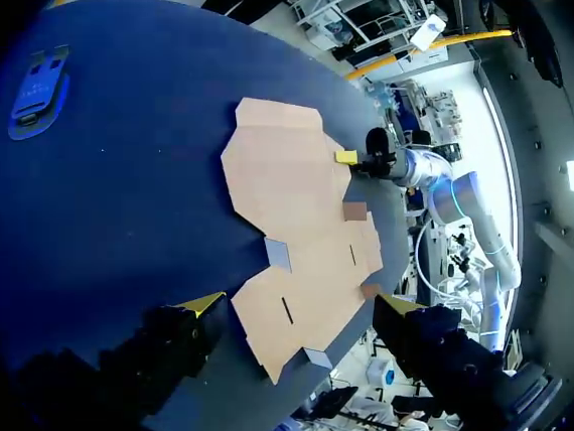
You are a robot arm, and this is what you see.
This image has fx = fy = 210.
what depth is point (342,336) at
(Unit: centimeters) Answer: Around 34.8 cm.
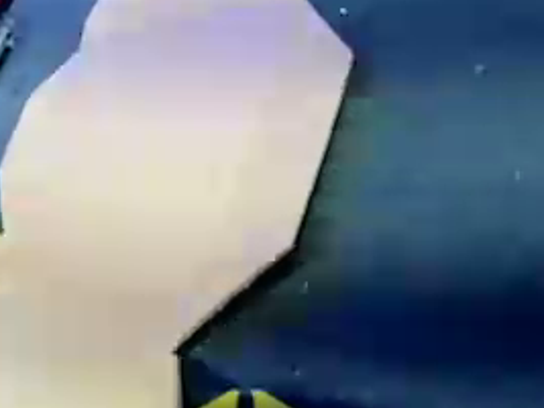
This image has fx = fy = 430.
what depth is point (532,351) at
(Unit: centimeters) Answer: Around 7.9 cm.
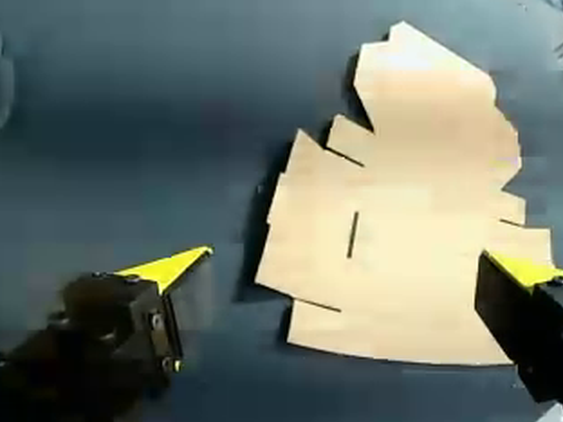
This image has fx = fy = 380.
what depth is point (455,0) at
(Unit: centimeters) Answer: Around 51.4 cm.
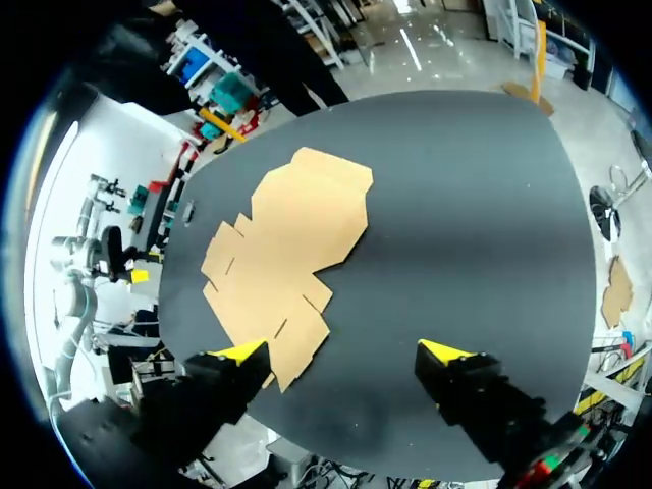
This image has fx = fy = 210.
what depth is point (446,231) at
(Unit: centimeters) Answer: Around 25.2 cm.
